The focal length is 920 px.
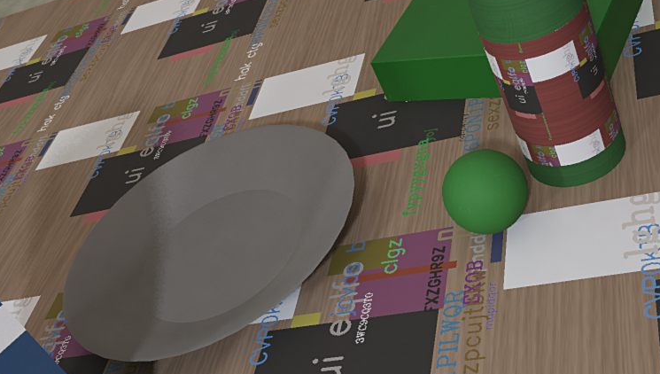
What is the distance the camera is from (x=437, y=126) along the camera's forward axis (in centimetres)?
55.9

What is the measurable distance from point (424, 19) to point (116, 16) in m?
0.42

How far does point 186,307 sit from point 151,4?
46.0cm

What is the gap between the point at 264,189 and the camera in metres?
0.58

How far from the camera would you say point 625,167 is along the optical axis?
0.47 metres

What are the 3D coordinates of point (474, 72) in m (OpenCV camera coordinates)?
(0.086, -0.068, 0.549)

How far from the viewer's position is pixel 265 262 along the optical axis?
1.712 feet

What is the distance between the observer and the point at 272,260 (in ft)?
1.71

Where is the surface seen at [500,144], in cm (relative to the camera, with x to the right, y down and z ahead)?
(9.6, -2.4, 52.2)

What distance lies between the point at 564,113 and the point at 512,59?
39mm

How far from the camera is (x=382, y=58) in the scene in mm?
579

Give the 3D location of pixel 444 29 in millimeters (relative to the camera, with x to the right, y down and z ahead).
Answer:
(71, -98, 575)

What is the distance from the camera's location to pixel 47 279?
608 mm

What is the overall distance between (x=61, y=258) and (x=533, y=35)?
359 millimetres

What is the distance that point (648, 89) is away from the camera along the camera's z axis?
0.51 m

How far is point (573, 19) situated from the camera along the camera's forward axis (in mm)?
419

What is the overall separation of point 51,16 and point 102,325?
565 mm
